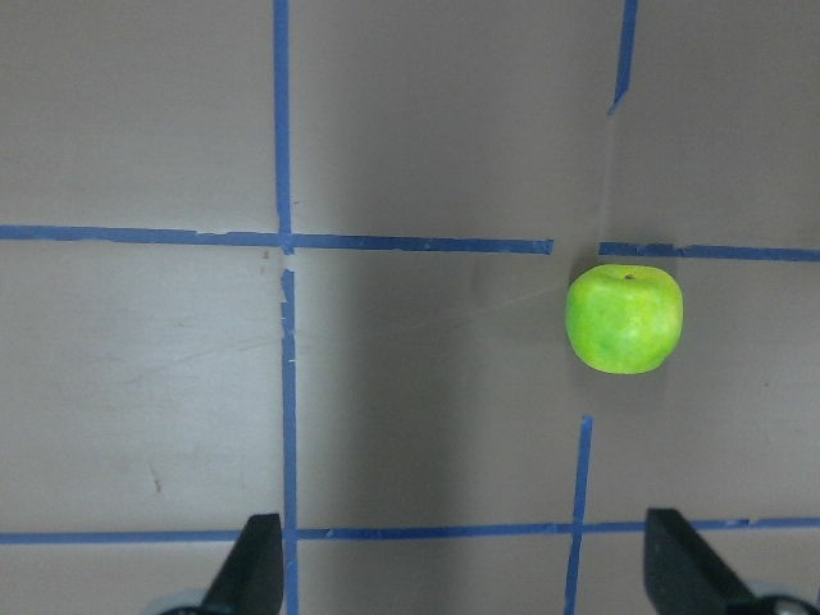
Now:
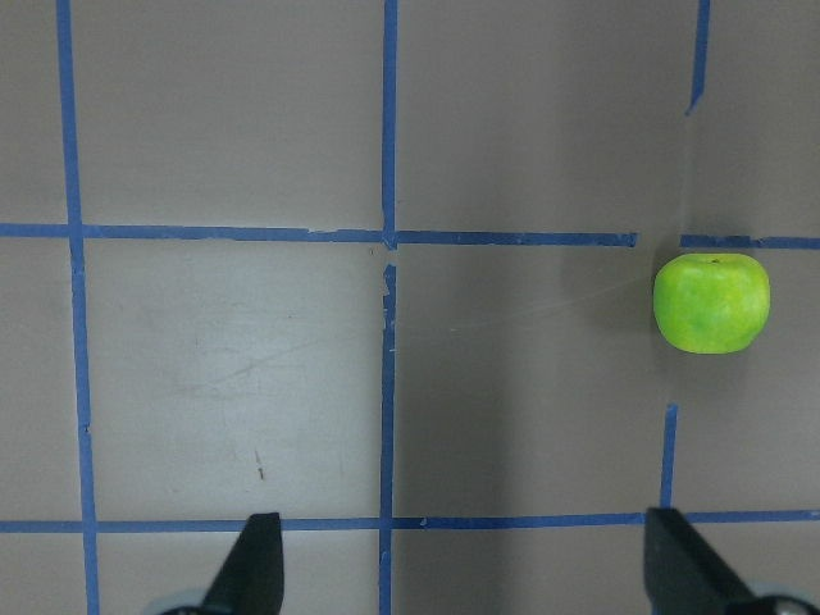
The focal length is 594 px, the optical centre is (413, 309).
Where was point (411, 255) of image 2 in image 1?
[310, 260]
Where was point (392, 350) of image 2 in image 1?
[292, 360]
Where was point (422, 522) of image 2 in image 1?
[328, 533]
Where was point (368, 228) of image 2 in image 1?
[262, 231]
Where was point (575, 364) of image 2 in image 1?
[486, 375]
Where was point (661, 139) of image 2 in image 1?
[582, 138]
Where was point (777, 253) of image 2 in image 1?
[701, 261]
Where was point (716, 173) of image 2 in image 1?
[640, 176]
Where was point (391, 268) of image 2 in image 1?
[289, 273]
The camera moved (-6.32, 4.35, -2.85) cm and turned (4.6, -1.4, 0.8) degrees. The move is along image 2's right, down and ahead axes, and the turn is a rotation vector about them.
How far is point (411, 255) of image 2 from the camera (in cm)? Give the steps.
Match in image 1: (310, 260)
Lens distortion: small
With the camera's turn undone = (310, 260) rotated by (-4.6, 1.4, -0.8) degrees = (325, 309)
Parallax in x = 325 - 411 = -86 px
Pixels from centre = 325 - 413 = -88 px
Depth = (focal length × move right - pixels from centre × move ahead) / parallax = (594 × (-6.32) - (-88) × (-2.85)) / (-86) = (-3754.08 - 250.8) / (-86) = -4004.88 / (-86) = 46.6 cm
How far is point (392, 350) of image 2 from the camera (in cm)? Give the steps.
Match in image 1: (292, 360)
Lens distortion: small
With the camera's turn undone = (292, 360) rotated by (-4.6, 1.4, -0.8) degrees = (307, 410)
Parallax in x = 307 - 392 = -85 px
Pixels from centre = 307 - 413 = -106 px
Depth = (focal length × move right - pixels from centre × move ahead) / parallax = (594 × (-6.32) - (-106) × (-2.85)) / (-85) = (-3754.08 - 302.1) / (-85) = -4056.18 / (-85) = 47.7 cm
